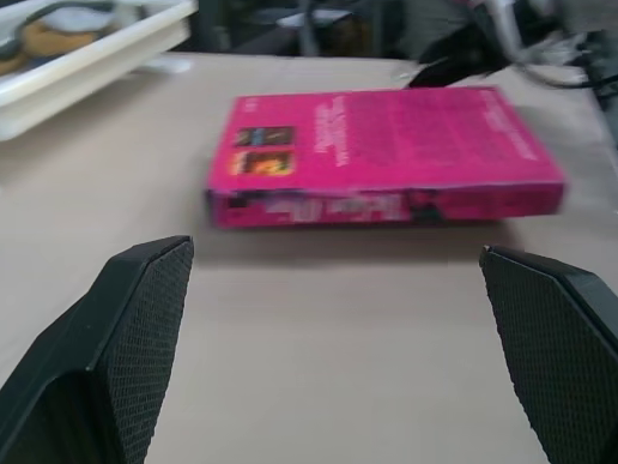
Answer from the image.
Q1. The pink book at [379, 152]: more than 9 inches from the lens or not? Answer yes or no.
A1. Yes.

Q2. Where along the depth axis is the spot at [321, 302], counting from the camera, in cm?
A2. 29.2 centimetres.

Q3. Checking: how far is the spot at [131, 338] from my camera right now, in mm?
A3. 68 millimetres.

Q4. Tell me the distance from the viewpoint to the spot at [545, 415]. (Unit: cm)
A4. 8.0 centimetres.

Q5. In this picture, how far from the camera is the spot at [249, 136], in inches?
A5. 13.9 inches.

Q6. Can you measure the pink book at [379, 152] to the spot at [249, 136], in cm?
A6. 9.8 centimetres.

